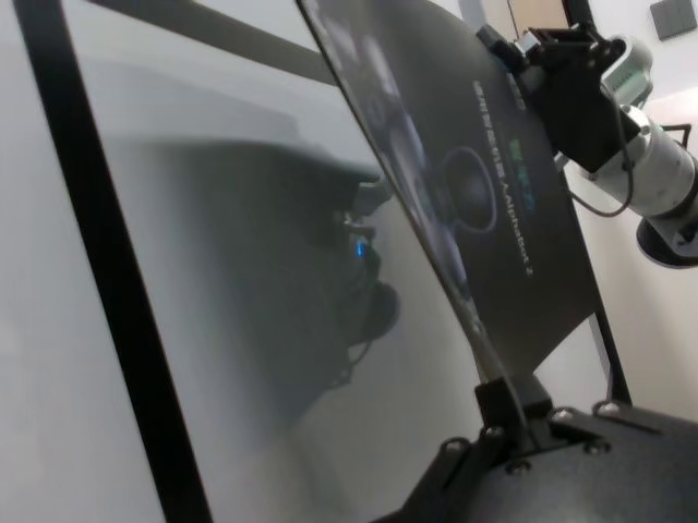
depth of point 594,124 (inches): 21.7
